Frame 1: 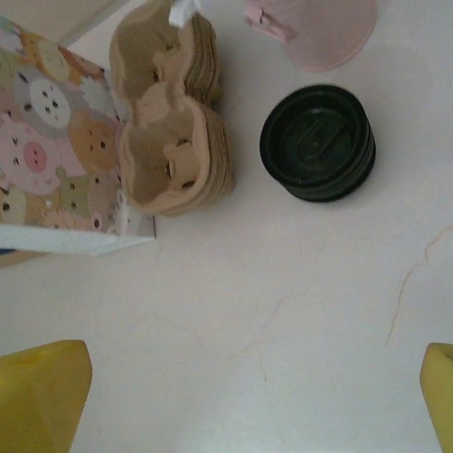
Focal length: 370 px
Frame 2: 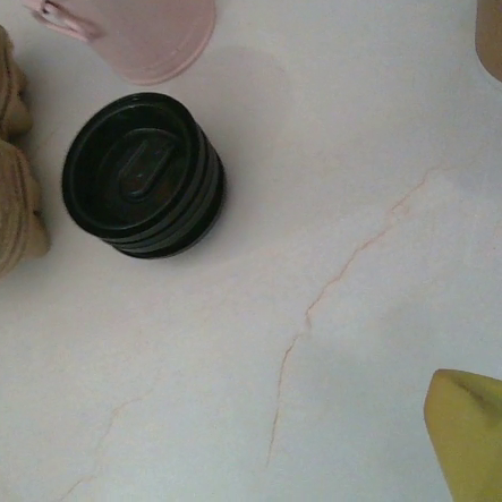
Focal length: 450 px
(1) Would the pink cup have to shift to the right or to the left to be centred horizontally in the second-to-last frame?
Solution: left
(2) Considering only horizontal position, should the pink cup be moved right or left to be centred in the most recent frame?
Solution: right
